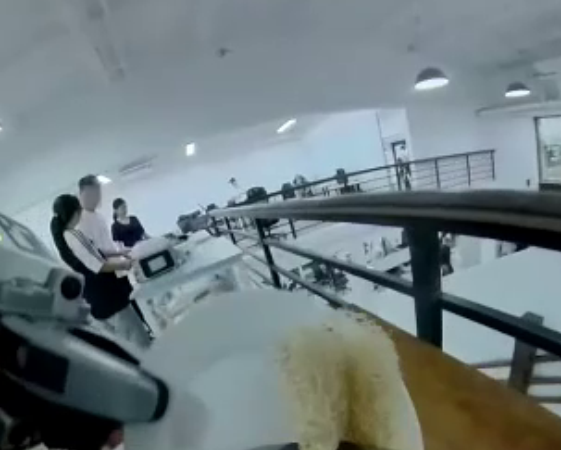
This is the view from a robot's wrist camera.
Q1. The yellow sponge at <332, 376> vs the plate at <215, 380>, which is nearer the lens?
A1. The yellow sponge.

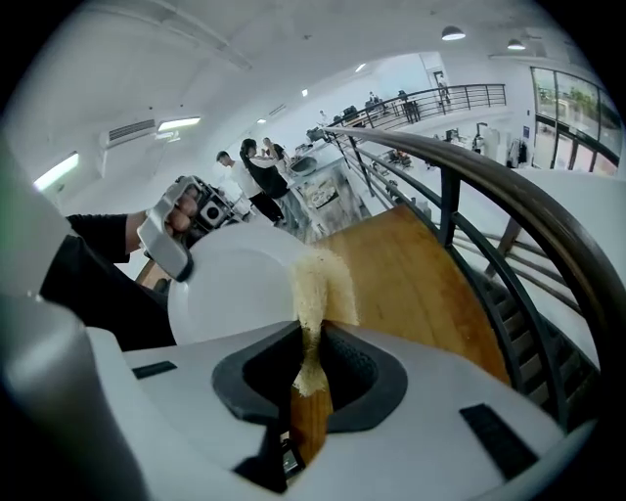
Q2. The surface at <402, 123> vs the sponge at <320, 287>, which is nearer the lens?
A2. The sponge at <320, 287>.

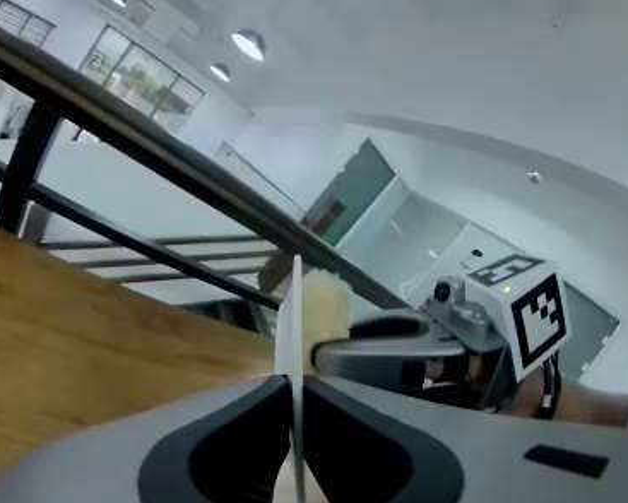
Q3. The plate at <296, 341> vs the surface at <269, 271>, which is nearer the lens?
A3. The plate at <296, 341>.

